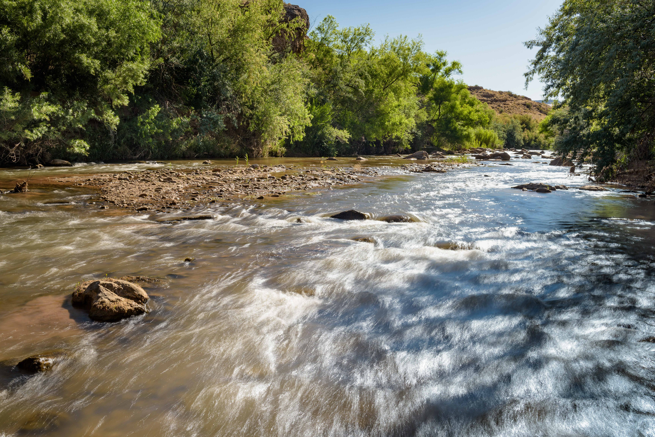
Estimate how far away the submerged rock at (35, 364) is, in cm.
276.2
